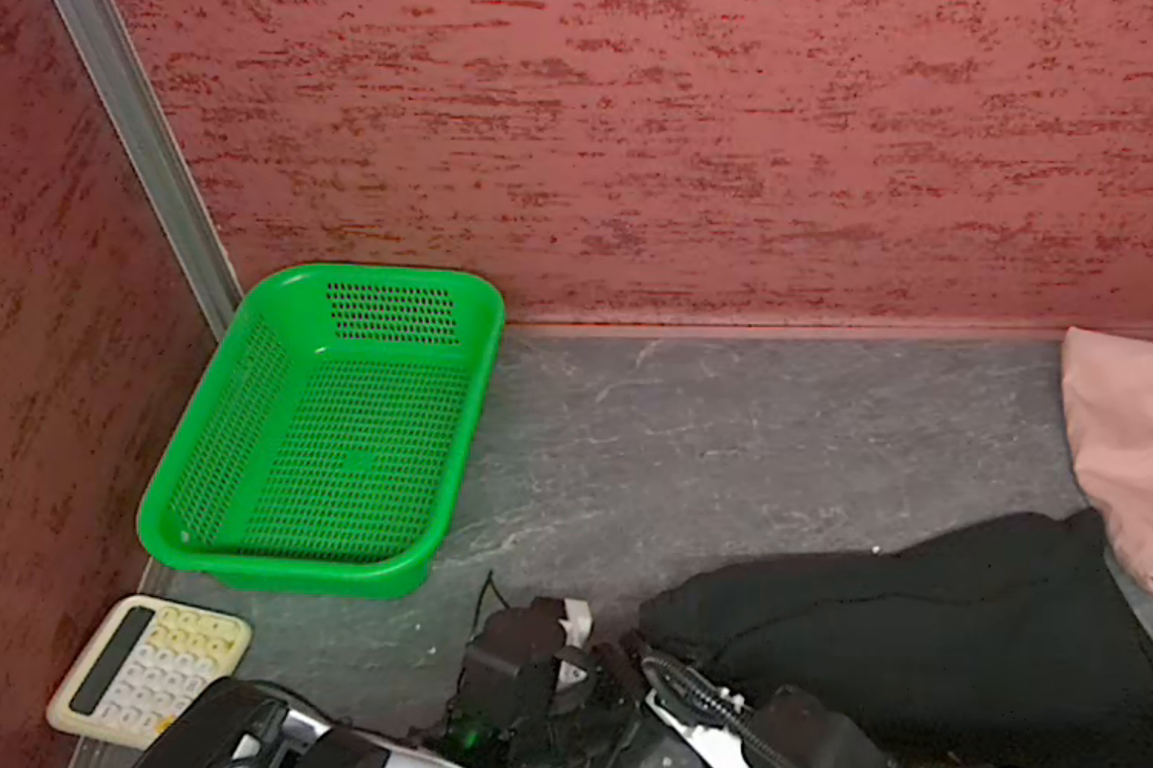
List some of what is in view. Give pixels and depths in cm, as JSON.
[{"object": "green plastic basket", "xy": [329, 436], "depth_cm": 113.6}]
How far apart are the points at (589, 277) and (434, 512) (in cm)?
36.3
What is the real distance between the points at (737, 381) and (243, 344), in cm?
50.4
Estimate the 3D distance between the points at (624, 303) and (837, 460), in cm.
30.8
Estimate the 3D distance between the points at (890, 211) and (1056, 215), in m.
0.171
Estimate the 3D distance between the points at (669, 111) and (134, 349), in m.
0.560
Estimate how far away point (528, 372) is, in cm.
120.7
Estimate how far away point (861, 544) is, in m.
1.063
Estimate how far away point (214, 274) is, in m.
1.179
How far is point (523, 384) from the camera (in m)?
1.189
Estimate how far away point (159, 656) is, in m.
0.953
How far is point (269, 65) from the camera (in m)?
1.014
